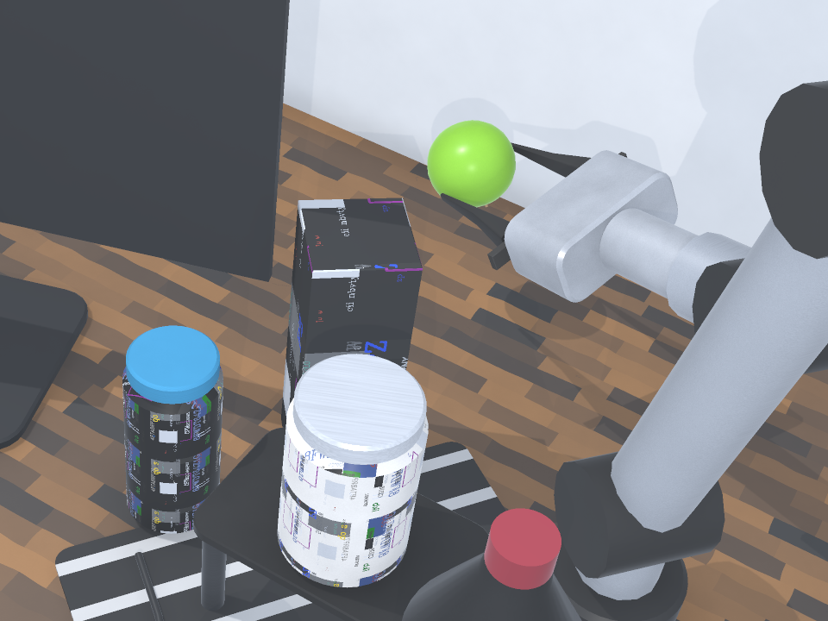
measured distance the point at (569, 434) to the jar at (172, 426)	33.3cm
the point at (30, 335) distance from the point at (479, 260)	38.0cm
camera depth of the point at (30, 335)	104.1cm
the jar at (172, 426) camera depth	85.1cm
the point at (281, 162) farther than the point at (72, 23) by	44.2cm
depth to the point at (479, 260)	118.4cm
true distance the point at (281, 162) to the point at (710, 419)	62.1cm
the point at (569, 434) depth estimate	104.6cm
